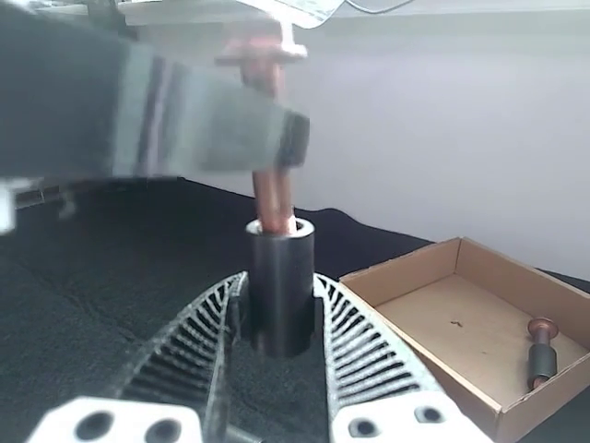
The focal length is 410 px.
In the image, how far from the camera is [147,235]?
21.13 inches

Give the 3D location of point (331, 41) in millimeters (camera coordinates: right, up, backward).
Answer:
(31, 219, -509)

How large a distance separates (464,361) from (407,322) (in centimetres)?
5.8

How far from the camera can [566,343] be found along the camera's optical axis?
331 mm

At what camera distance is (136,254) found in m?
0.489

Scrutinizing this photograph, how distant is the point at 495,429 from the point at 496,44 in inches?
13.75

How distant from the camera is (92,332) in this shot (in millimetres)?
357

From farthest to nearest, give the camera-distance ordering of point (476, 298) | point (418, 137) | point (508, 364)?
point (418, 137), point (476, 298), point (508, 364)

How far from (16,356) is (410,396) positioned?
1.184 ft

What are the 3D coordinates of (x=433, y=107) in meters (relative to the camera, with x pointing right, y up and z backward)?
(0.142, 0.127, -0.465)

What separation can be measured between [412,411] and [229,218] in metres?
0.527

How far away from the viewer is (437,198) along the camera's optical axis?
497mm

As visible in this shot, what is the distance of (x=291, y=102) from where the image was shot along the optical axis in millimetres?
571

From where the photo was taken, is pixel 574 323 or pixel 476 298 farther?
pixel 476 298

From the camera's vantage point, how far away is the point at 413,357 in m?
0.093

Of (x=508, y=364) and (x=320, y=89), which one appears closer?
(x=508, y=364)

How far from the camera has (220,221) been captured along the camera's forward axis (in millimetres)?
577

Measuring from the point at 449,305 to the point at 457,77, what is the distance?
238 mm

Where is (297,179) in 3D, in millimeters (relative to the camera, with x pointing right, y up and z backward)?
(-13, 62, -610)

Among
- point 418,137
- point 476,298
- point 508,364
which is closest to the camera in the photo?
point 508,364

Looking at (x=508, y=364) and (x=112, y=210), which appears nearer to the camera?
(x=508, y=364)

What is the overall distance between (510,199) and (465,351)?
20.2cm

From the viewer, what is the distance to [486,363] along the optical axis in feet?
1.028
